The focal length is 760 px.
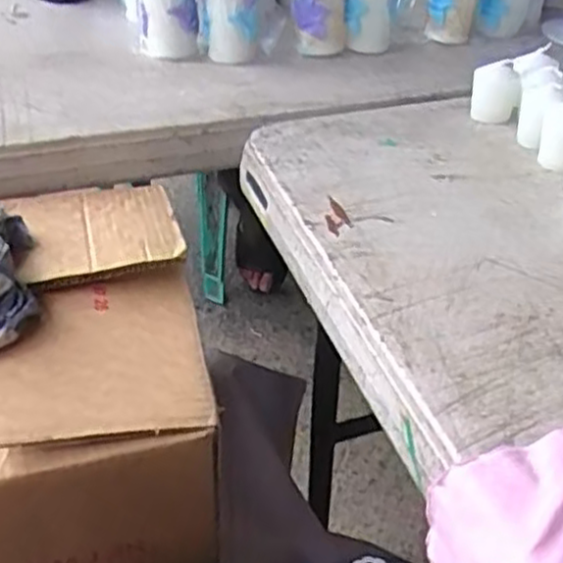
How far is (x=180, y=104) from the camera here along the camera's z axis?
0.705 m

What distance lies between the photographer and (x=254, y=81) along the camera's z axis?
0.753 m

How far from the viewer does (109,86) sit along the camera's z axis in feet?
2.400

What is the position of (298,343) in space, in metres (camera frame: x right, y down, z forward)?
(0.036, 0.130, 1.604)

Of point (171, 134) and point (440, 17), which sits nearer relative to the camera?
point (171, 134)

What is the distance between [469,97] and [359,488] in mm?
767

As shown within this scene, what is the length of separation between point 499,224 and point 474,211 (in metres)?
0.022

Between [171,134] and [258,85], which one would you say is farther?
[258,85]

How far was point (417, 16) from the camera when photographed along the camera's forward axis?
2.852 ft

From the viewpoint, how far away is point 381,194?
1.831 ft

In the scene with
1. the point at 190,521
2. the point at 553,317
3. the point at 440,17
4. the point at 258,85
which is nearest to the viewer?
the point at 553,317

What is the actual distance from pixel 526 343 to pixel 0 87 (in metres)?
0.535

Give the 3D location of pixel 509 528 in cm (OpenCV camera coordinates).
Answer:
(9.9, 10.7, 33.0)

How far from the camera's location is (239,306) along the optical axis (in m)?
1.679

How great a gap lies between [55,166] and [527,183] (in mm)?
383

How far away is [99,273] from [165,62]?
0.334m

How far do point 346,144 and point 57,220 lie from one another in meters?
0.241

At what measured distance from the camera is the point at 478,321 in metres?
0.441

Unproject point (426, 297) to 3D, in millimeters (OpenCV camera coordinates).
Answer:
(88, 10, 460)

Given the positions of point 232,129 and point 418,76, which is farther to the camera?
point 418,76

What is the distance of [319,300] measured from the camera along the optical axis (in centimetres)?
50.5

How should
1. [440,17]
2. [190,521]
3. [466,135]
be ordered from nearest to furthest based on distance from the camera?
[190,521]
[466,135]
[440,17]

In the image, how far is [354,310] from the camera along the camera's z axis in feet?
1.512
